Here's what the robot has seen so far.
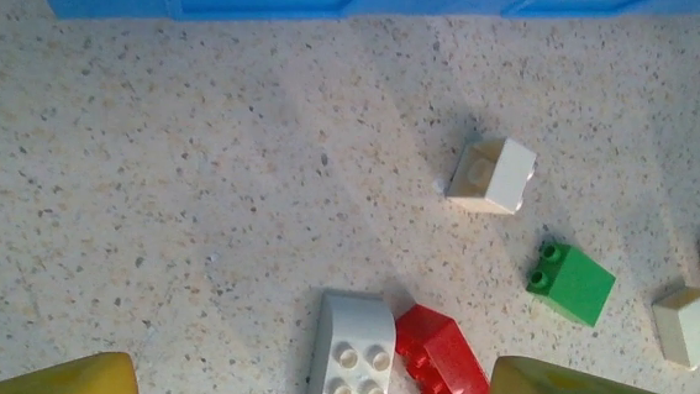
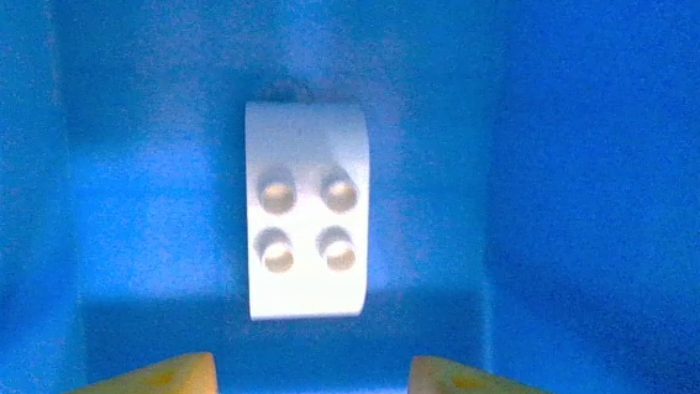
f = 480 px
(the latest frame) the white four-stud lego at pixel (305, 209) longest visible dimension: 58 mm
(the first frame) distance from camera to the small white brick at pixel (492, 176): 221 mm
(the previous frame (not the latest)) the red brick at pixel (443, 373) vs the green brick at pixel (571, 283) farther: The green brick
